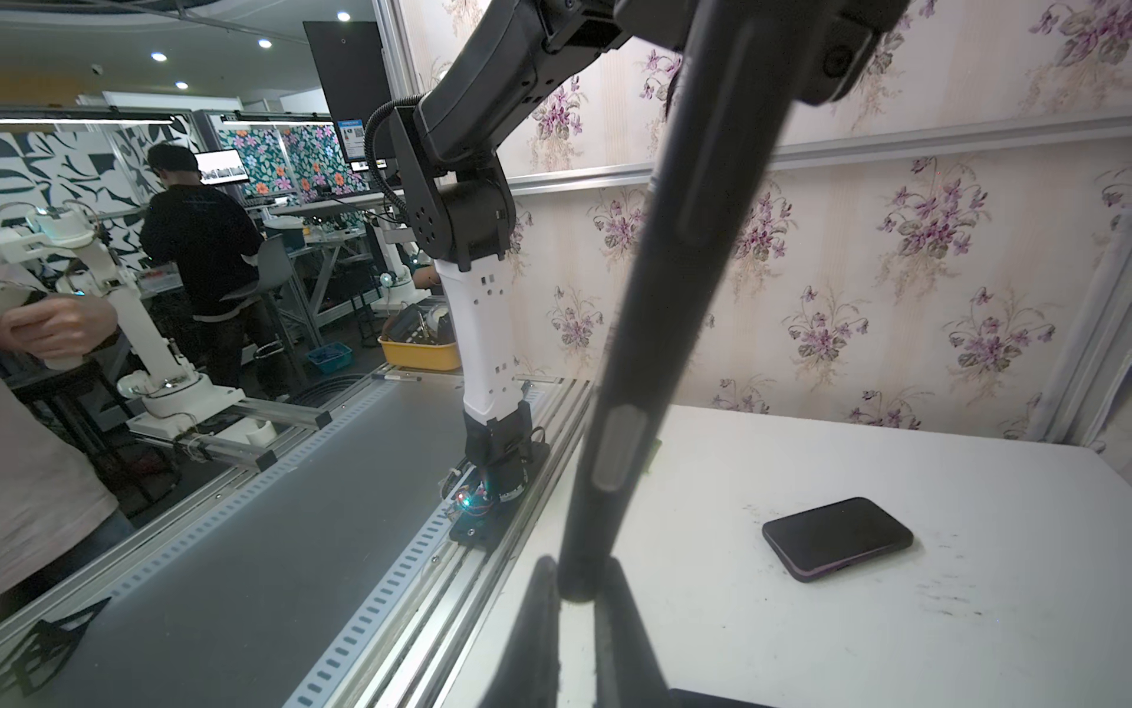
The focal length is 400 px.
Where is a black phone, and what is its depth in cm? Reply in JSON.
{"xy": [823, 539], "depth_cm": 46.0}
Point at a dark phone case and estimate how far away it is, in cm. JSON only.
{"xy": [902, 539], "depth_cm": 44.8}
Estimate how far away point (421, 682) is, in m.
0.387
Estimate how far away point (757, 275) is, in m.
0.665
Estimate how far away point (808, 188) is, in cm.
59.0
